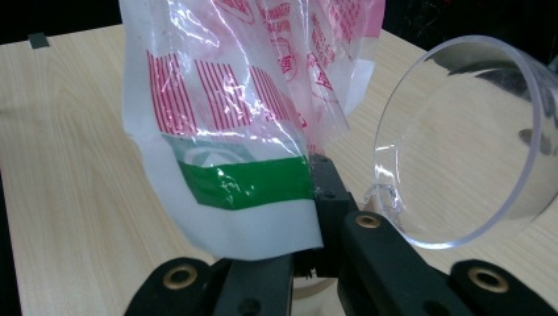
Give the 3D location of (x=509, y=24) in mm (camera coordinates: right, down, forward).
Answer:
(1320, -761, 1621)

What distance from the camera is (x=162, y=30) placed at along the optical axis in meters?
0.070

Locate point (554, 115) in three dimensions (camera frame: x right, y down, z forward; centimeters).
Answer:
(7.3, -1.1, 7.5)

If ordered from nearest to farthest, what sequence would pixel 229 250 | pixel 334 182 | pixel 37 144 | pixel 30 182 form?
pixel 229 250
pixel 334 182
pixel 30 182
pixel 37 144

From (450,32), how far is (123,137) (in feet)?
6.213

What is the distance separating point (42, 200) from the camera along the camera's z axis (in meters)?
0.245

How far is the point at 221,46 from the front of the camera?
0.073 meters

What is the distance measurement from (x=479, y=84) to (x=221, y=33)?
110 mm

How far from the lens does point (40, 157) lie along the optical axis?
27.6cm

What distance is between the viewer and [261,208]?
0.225 ft

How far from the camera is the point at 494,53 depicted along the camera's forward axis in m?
0.097

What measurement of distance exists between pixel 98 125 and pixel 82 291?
0.181 m

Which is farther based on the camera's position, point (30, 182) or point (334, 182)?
point (30, 182)

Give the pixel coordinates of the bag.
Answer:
(230, 119)

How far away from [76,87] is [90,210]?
195 millimetres

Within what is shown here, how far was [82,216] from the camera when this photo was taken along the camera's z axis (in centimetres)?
23.7

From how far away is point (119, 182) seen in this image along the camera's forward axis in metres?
0.264

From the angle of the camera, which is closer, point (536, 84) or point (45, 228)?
point (536, 84)
